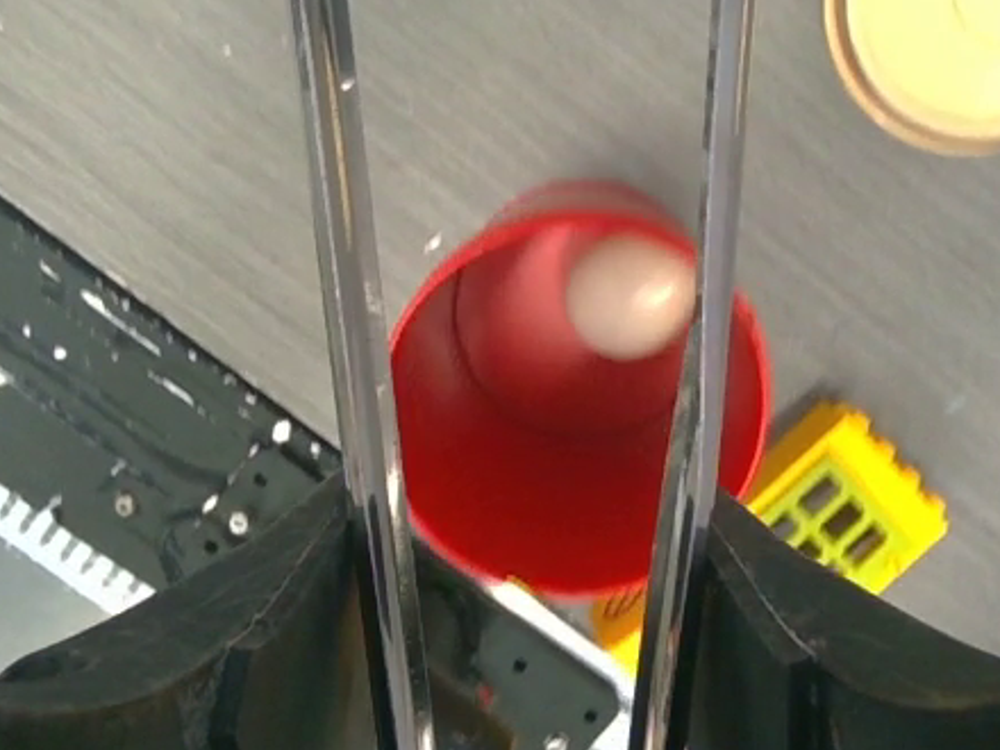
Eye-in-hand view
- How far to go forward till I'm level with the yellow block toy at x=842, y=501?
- 12.5 cm
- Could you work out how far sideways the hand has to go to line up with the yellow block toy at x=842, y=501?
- right by 11.9 cm
